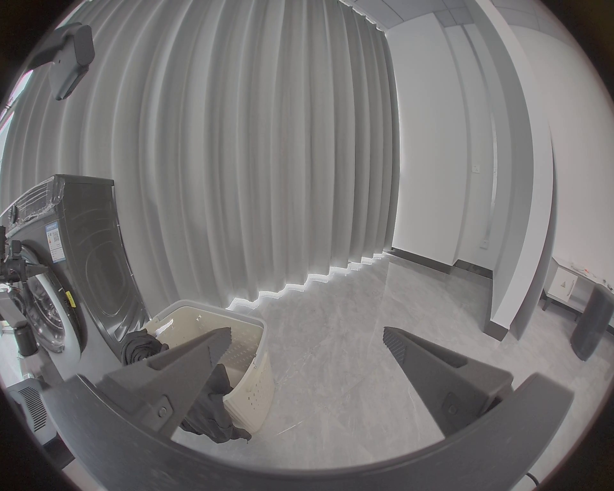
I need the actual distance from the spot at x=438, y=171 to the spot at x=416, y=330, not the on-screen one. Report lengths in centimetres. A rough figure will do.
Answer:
142 centimetres
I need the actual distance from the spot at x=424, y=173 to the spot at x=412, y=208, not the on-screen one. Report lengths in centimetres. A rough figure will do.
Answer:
39 centimetres
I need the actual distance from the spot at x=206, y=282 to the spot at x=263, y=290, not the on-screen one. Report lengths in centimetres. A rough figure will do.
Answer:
37 centimetres
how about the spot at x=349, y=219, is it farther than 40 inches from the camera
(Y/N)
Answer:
Y
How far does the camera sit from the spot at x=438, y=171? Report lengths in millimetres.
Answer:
1239 millimetres
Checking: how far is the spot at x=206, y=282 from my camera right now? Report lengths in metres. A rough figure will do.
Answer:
0.88 metres
